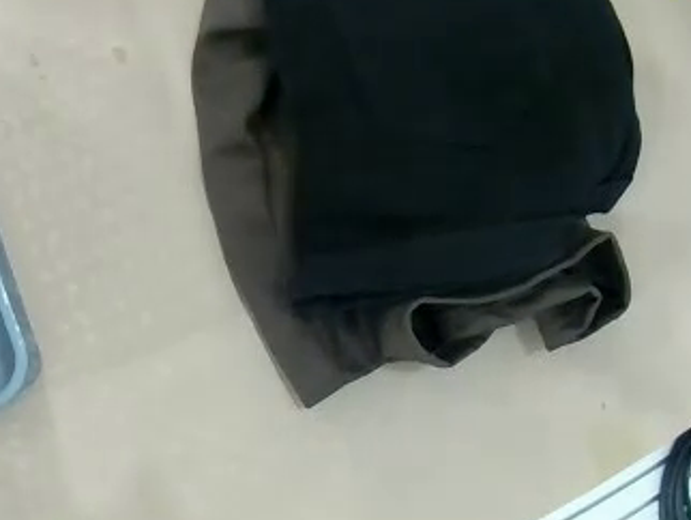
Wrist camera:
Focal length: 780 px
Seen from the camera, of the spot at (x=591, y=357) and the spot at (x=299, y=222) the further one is the spot at (x=591, y=357).
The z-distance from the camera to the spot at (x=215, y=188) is 19.2in.
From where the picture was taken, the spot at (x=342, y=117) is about 18.0in away.
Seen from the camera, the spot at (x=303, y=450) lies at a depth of 19.2in.
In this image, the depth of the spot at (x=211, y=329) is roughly 19.1in.
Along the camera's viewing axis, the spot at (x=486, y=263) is 17.4in out.
